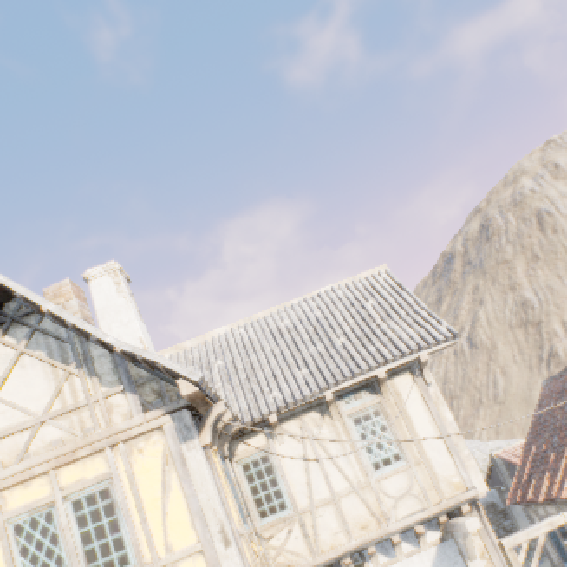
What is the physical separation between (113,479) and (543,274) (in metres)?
70.8

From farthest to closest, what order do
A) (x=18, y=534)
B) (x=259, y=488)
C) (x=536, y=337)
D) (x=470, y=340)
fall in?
(x=470, y=340)
(x=536, y=337)
(x=259, y=488)
(x=18, y=534)

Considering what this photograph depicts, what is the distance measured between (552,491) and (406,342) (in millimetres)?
6350

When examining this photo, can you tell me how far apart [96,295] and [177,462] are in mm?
7016

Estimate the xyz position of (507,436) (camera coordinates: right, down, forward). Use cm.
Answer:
(2238, 1547, 5305)

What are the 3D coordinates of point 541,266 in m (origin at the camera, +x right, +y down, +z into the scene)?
(33.42, -1.83, 70.88)

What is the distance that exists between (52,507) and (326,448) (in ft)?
17.1

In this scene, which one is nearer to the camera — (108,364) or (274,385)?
(108,364)

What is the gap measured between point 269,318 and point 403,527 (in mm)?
6127

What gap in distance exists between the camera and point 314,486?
10631 millimetres

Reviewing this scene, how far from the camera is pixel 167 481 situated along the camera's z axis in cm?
792

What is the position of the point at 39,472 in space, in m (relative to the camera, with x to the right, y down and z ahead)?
(-3.58, 2.82, 8.04)

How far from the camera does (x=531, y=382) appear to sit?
56.9 m

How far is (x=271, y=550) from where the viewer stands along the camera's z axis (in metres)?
10.2

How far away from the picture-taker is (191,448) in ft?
26.6

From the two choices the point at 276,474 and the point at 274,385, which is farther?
the point at 274,385

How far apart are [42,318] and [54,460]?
2304 mm

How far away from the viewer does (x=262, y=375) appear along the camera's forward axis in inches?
480

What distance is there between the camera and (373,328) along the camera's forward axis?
12.4 m

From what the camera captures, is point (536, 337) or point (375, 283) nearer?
point (375, 283)

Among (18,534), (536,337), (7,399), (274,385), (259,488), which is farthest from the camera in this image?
(536,337)

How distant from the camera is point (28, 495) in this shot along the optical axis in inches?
314

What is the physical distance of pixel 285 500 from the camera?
34.7ft
